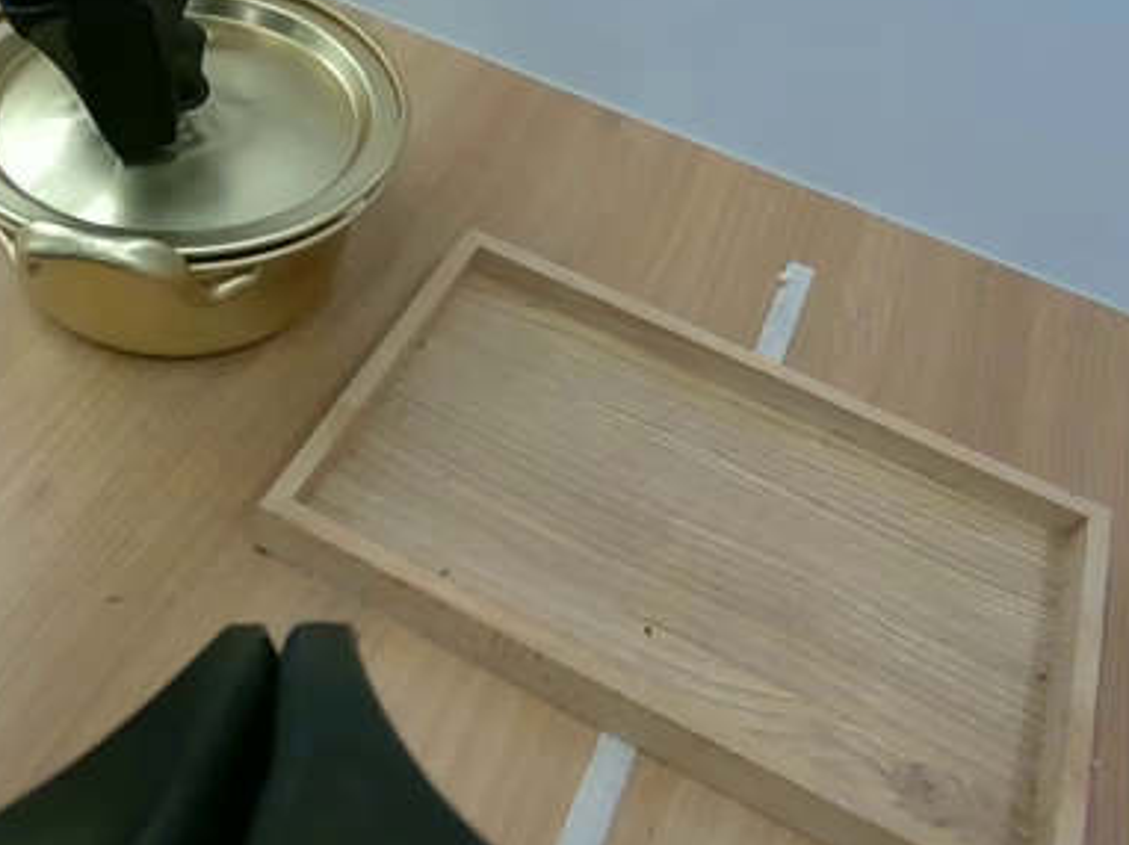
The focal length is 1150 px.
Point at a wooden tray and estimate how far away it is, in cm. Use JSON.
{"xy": [704, 503], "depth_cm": 40.7}
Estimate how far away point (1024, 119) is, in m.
0.483
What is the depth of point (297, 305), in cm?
43.5
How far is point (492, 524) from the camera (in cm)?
39.0
